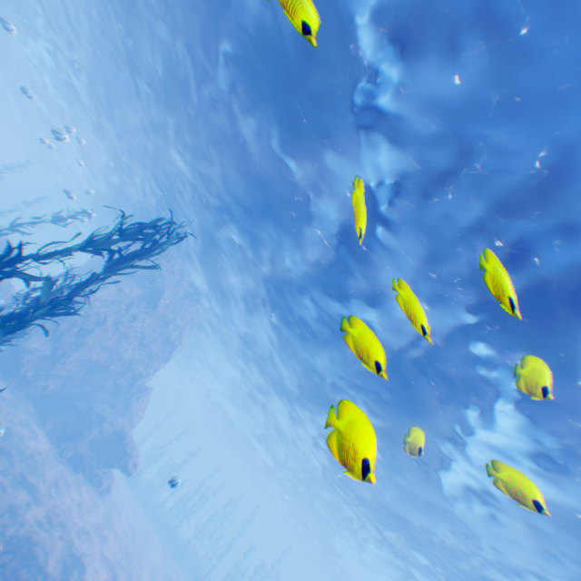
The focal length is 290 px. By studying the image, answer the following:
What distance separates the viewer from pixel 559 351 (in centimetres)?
801

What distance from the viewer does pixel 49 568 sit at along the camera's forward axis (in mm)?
8875

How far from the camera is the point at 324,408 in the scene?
1958 centimetres

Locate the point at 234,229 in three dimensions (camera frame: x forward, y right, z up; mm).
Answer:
(16312, -3135, 3441)

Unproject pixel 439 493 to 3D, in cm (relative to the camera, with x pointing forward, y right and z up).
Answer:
(1519, 781, -1061)

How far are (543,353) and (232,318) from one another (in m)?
18.7

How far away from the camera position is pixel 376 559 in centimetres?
2761

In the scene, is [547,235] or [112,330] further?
[112,330]

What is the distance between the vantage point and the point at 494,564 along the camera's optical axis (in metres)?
14.9

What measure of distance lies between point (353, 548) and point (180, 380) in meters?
38.9

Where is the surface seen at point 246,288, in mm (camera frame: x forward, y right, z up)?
(18797, -2849, 147)

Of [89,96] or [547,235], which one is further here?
[89,96]

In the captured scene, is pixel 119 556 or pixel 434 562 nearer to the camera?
pixel 119 556

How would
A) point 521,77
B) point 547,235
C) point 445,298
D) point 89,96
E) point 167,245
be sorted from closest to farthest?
point 521,77, point 547,235, point 167,245, point 445,298, point 89,96

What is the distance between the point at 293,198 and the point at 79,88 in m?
21.4

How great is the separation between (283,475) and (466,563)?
929 inches

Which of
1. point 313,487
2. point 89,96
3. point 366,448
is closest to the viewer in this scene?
point 366,448

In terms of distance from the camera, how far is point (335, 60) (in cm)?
830

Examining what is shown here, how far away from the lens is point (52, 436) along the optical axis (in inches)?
659

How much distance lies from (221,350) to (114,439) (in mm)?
11744

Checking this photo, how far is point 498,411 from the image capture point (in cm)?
1029

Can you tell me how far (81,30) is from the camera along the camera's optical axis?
1719 centimetres

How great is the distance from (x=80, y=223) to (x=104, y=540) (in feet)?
157
